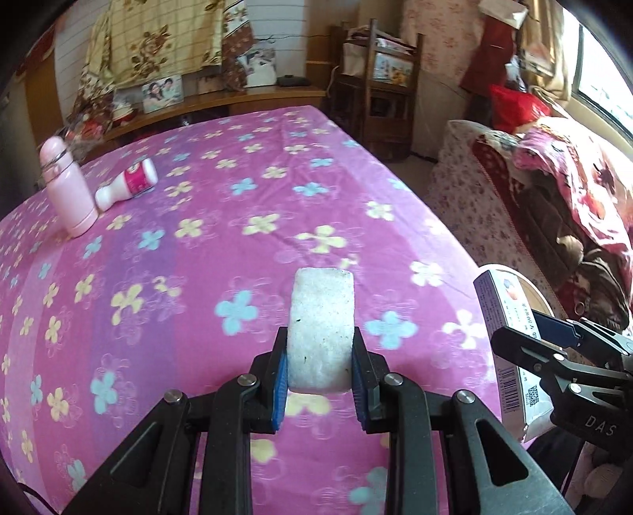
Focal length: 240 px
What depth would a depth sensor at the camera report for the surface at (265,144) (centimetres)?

Estimated at 42.0 centimeters.

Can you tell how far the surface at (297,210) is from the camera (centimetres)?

28.5 centimeters.

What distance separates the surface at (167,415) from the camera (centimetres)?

Its depth is about 5.5 centimeters.

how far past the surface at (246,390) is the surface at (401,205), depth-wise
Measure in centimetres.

Approximately 23.9 centimeters.

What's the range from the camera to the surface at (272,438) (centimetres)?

Roughly 13.5 centimeters from the viewpoint.

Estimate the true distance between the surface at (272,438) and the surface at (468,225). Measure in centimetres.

Around 92.2 centimeters, point to point.

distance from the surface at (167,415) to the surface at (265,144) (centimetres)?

That's roughly 47.1 centimeters.

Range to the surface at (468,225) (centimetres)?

The camera is 77.0 centimeters from the surface at (468,225).

